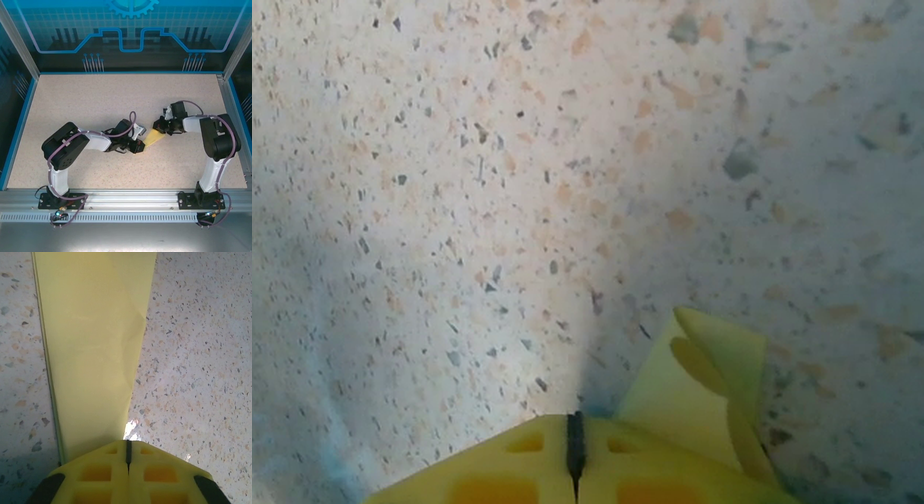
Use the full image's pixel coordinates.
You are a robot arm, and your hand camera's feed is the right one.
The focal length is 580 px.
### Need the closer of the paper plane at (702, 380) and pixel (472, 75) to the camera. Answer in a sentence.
Between the paper plane at (702, 380) and pixel (472, 75), the one closer to the camera is the paper plane at (702, 380).

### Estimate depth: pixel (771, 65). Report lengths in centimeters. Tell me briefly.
The z-distance from the camera to pixel (771, 65) is 6.2 centimeters.

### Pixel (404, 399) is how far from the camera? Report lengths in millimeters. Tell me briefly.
Along the camera's viewing axis, pixel (404, 399) is 142 millimeters out.

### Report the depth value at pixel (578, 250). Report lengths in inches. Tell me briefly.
From the lens, pixel (578, 250) is about 3.5 inches away.

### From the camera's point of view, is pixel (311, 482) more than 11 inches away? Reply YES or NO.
NO.

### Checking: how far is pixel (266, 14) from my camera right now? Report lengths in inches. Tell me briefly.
Pixel (266, 14) appears at a camera distance of 6.0 inches.

